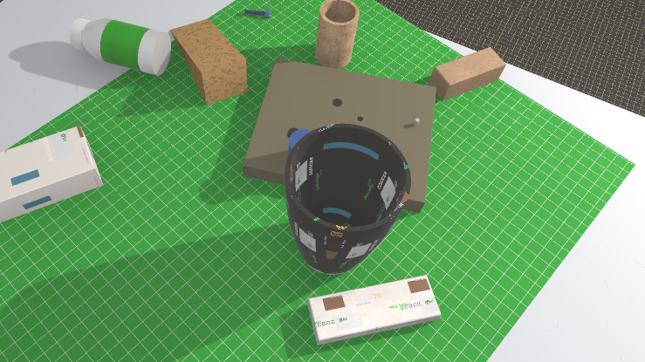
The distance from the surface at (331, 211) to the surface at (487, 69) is 220 millimetres.
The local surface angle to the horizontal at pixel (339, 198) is 79 deg.
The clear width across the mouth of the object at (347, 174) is 78 millimetres.
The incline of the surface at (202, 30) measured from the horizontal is 22 deg.
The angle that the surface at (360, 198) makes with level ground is 80 deg.
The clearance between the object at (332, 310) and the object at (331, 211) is 16 millimetres.
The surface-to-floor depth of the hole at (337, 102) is 7 millimetres.
